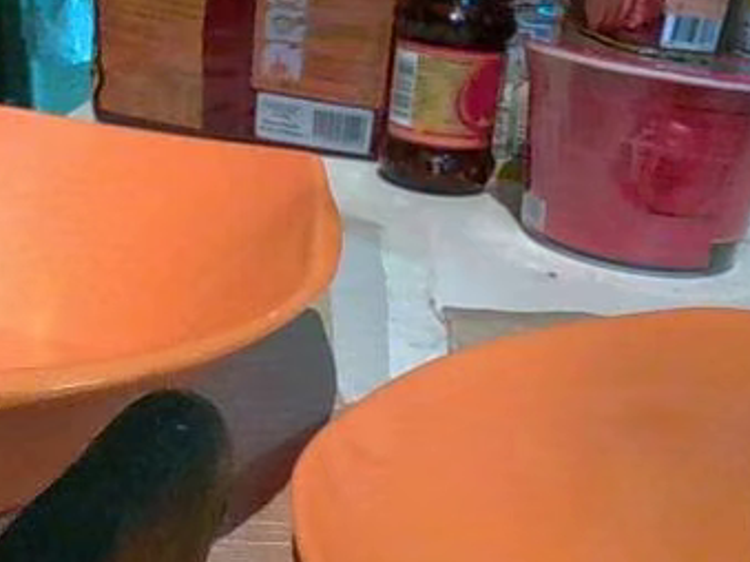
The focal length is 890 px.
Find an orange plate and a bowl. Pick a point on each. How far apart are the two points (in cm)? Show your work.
Orange plate: at (529, 540), depth: about 18.8 cm
Bowl: at (653, 151), depth: about 36.4 cm
Difference across the image: about 14.9 cm
Depth difference = 36.4 - 18.8 = 17.6 cm
Straight-line distance = sqrt(difference across the image^2 + depth difference^2) = sqrt(14.9^2 + 17.6^2) = 23.1 cm
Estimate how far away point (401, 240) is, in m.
0.390
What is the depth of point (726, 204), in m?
0.380
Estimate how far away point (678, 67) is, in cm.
36.2
